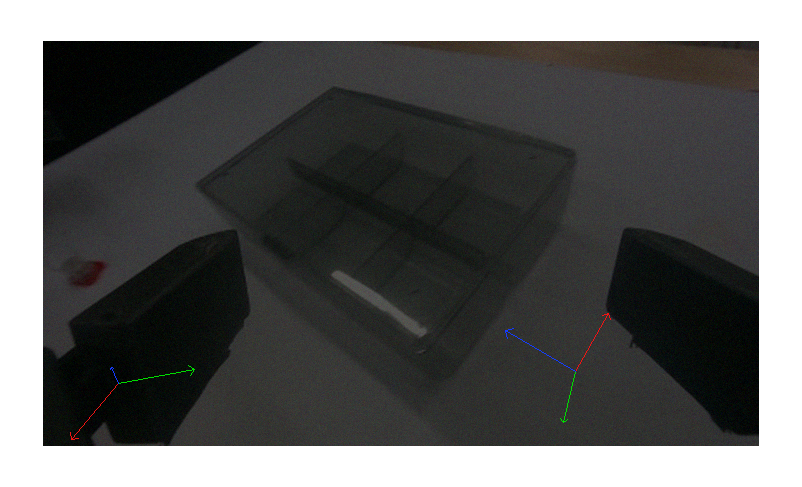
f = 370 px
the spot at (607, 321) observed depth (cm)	16.9
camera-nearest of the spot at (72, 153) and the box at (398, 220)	box at (398, 220)
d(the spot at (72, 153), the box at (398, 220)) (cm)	42.5
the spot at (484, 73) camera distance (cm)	33.4
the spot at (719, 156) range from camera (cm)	21.7
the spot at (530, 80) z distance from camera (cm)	31.2
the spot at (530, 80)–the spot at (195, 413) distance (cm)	33.5
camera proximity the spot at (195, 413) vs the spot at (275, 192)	spot at (195, 413)
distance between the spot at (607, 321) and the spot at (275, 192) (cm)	22.5
